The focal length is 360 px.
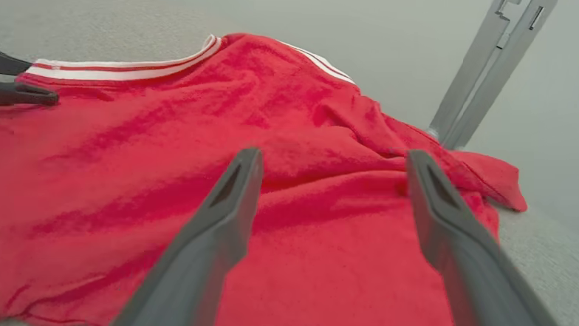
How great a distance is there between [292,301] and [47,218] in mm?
145

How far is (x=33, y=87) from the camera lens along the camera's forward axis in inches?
10.98

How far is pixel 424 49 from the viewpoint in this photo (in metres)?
0.61

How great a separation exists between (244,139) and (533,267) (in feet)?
0.81

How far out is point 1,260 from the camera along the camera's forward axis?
0.20 m

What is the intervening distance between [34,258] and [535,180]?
66.9 cm

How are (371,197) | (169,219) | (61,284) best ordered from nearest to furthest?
(61,284), (169,219), (371,197)

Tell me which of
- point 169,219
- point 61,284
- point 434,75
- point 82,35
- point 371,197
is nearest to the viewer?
point 61,284

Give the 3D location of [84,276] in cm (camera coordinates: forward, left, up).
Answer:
(19.8, 10.4, -5.7)

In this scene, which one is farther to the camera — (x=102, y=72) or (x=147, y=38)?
(x=147, y=38)

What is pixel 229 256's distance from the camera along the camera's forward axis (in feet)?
0.28

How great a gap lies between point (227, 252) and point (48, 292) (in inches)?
6.08

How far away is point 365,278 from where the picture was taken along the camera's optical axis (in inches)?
8.80

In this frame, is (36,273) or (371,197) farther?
(371,197)

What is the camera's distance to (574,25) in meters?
0.46

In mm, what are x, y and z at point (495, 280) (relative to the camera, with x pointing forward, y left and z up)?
(68, -39, -22)

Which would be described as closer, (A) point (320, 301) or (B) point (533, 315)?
(B) point (533, 315)

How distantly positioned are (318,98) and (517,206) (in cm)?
21.2

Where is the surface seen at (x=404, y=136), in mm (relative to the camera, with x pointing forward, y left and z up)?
(291, -93, 21)

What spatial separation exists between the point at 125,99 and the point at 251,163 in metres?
0.24

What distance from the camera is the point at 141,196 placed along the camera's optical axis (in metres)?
0.24

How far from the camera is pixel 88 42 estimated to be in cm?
35.9

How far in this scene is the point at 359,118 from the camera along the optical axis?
0.30 m
